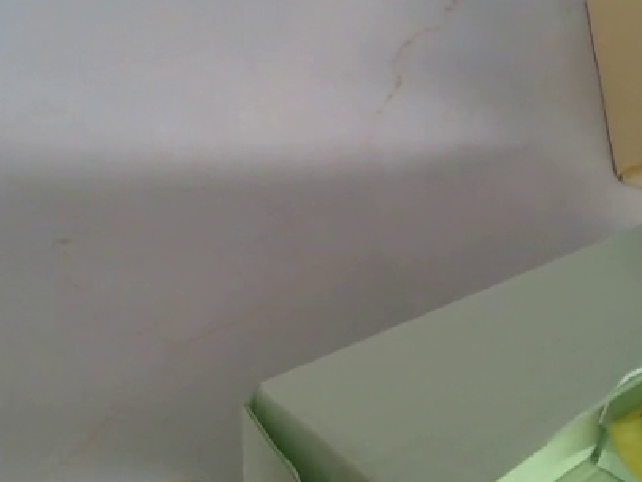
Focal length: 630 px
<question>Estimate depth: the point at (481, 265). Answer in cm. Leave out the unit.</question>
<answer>24.5</answer>
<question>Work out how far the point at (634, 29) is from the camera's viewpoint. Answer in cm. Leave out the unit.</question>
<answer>30.3</answer>
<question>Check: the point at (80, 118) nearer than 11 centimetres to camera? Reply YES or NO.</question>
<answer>NO</answer>
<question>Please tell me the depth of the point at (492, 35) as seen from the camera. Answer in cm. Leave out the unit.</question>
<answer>28.9</answer>
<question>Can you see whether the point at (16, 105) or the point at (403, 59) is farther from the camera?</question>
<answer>point at (403, 59)</answer>
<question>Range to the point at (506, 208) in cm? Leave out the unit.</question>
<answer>26.1</answer>
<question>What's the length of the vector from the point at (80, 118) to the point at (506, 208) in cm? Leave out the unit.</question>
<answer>16.8</answer>
